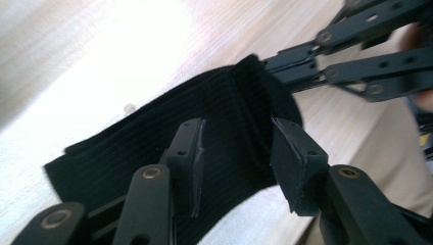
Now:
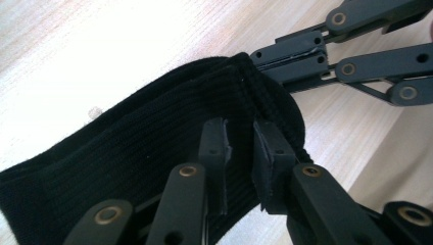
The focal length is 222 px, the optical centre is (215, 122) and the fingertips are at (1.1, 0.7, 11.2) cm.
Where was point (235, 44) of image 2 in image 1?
[242, 56]
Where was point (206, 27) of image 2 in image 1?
[218, 43]
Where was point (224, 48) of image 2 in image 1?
[233, 60]
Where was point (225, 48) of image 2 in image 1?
[233, 60]
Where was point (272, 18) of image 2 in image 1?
[270, 38]
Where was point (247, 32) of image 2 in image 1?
[251, 48]
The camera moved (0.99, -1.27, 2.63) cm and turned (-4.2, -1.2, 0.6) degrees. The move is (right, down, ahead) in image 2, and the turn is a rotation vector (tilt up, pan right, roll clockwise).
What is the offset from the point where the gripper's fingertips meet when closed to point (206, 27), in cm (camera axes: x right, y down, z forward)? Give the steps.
In image 1: (218, 43)
Lens distortion: small
Corrected for the turn = (218, 43) rotated by (4.2, 1.2, -0.6) degrees = (222, 24)
Disparity in x = 222 − 206 = 16 px
Pixels from centre = 222 − 215 = 7 px
Depth = (focal length × move right − pixels from centre × move ahead) ÷ disparity = (222 × 0.99 − 7 × 2.63) ÷ 16 = (219.78 − 18.41) ÷ 16 = 201.37 ÷ 16 = 12.6 cm
Right of the camera = (x − centre x) × depth ÷ focal length = (206 − 215) × 12.6 ÷ 222 = -0.5 cm
Down from the camera = (y − centre y) × depth ÷ focal length = (27 − 122) × 12.6 ÷ 222 = -5.4 cm
Offset = (right, down, depth) − fingertips = (-0.5, -5.4, 12.6) − (1.1, 0.7, 11.2) = (-1.6, -6.1, 1.4) cm
Would closing now pinch that exact spot? no
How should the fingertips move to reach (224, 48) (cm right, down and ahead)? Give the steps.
In image 1: (233, 60)
Lens distortion: small
Corrected for the turn = (233, 60) rotated by (4.2, 1.2, -0.6) degrees = (237, 42)
Disparity in x = 237 − 224 = 13 px
Pixels from centre = 237 − 215 = 22 px
Depth = (focal length × move right − pixels from centre × move ahead) ÷ disparity = (222 × 0.99 − 22 × 2.63) ÷ 13 = (219.78 − 57.86) ÷ 13 = 161.92 ÷ 13 = 12.5 cm
Right of the camera = (x − centre x) × depth ÷ focal length = (224 − 215) × 12.5 ÷ 222 = 0.5 cm
Down from the camera = (y − centre y) × depth ÷ focal length = (48 − 122) × 12.5 ÷ 222 = -4.2 cm
Offset = (right, down, depth) − fingertips = (0.5, -4.2, 12.5) − (1.1, 0.7, 11.2) = (-0.6, -4.9, 1.3) cm
Would closing now pinch that exact spot? no
